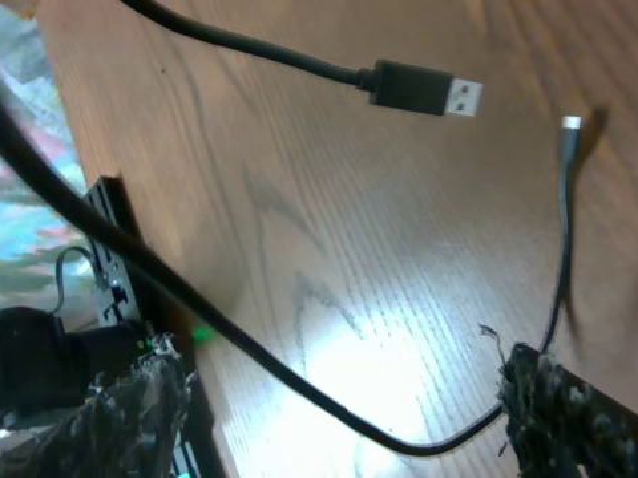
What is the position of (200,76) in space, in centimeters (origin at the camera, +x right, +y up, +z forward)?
(-12.0, 16.5, 43.9)

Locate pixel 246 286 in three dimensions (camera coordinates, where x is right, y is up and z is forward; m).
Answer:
(-0.065, -0.043, 0.394)

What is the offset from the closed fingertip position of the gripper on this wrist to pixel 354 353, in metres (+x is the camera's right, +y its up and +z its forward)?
(0.025, -0.053, 0.235)

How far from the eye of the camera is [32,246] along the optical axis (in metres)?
1.22

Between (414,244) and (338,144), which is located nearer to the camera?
(414,244)

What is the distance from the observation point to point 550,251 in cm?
25.7

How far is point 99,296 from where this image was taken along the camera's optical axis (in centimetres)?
46.7

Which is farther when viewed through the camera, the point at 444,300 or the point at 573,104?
the point at 444,300

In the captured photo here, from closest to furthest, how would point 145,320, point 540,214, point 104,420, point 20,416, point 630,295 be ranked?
point 104,420 < point 630,295 < point 540,214 < point 20,416 < point 145,320

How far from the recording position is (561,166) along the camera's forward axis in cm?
25.5

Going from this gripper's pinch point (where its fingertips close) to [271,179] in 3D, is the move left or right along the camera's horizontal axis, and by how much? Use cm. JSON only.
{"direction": "left", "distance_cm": 4.4}

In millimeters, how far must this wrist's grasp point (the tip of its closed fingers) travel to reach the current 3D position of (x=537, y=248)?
214

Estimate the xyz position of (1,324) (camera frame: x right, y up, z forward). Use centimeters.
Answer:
(-24.0, -6.5, 33.1)

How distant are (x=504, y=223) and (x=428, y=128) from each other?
0.281ft

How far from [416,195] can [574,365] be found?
14.5 cm

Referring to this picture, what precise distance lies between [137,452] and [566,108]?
0.28 meters

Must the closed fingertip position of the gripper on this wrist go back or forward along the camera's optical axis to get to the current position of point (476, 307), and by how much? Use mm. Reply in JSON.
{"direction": "forward", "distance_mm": 186}

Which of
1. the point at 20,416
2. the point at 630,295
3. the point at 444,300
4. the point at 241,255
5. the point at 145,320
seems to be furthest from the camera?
the point at 145,320

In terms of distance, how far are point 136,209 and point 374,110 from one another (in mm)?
305

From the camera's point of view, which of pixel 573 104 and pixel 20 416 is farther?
pixel 20 416

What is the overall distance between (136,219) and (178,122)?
0.12 metres

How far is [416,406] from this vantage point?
301 millimetres

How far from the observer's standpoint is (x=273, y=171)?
38.1 centimetres

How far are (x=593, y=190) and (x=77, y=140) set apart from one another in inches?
23.02

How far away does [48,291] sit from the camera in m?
1.48

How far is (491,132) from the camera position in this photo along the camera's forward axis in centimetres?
27.9

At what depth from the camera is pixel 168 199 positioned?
46.0 centimetres
